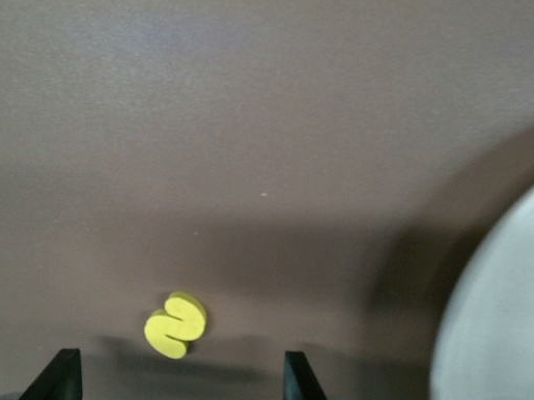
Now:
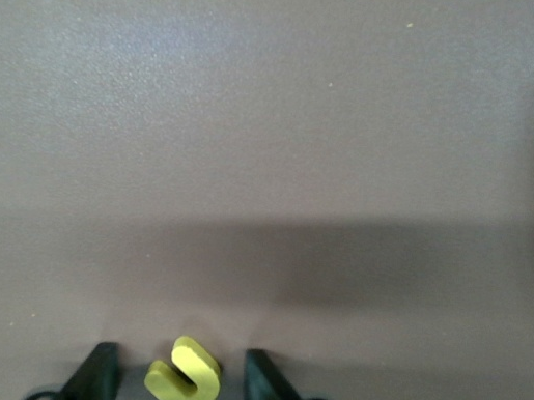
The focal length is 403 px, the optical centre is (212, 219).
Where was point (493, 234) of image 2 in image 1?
[321, 368]
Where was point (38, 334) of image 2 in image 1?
out of view
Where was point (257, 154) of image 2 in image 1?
[132, 281]
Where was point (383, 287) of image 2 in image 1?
[228, 398]
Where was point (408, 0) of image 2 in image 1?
[263, 173]
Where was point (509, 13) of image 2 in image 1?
[344, 196]
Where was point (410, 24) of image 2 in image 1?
[264, 192]
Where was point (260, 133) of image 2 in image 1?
[136, 264]
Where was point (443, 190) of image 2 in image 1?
[282, 328]
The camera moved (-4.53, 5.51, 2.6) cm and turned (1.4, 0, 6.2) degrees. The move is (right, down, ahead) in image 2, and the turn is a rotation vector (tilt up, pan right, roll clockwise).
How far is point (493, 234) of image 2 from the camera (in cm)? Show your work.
Match in image 1: (321, 368)
Lens distortion: small
With the camera's turn undone = (321, 368) rotated by (-1.4, 0, -6.2) degrees = (338, 366)
Disparity in x = 338 - 493 = -155 px
Pixels from centre = 338 - 212 = 126 px
Depth = (focal length * move right - pixels from centre * move ahead) / disparity = (403 * (-4.53) - 126 * 2.6) / (-155) = (-1825.59 - 327.6) / (-155) = -2153.19 / (-155) = 13.9 cm
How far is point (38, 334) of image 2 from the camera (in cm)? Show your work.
Match in image 1: out of view, so can't triangulate
Depth by eye: about 15.4 cm
